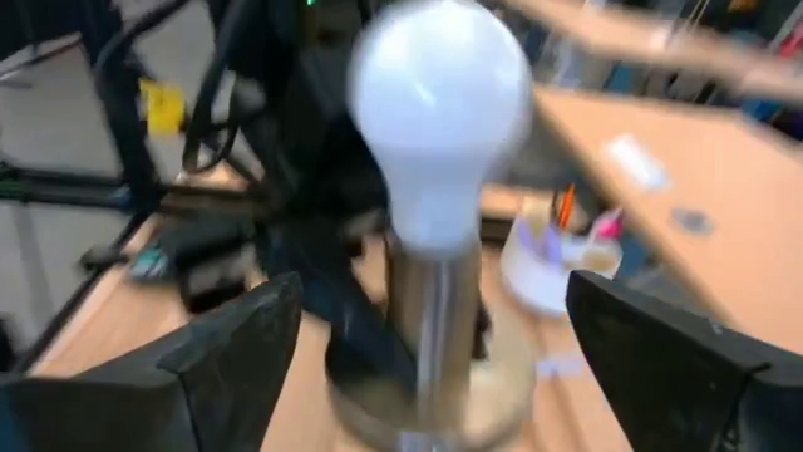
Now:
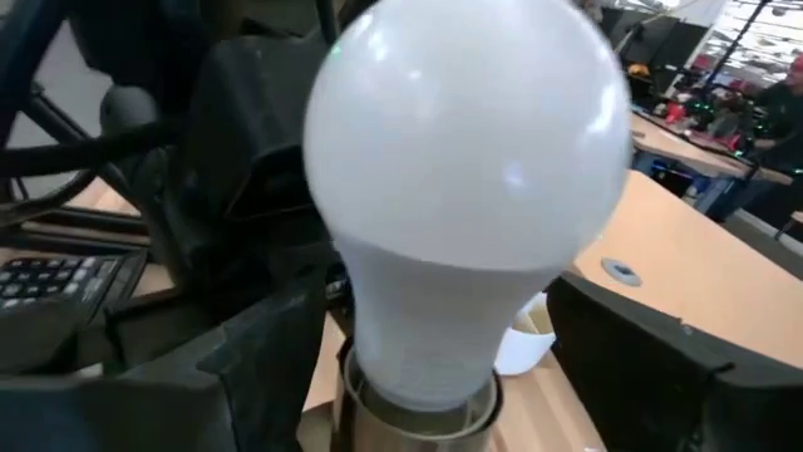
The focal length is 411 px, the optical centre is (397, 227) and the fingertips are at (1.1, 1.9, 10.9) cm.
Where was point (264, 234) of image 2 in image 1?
[339, 166]
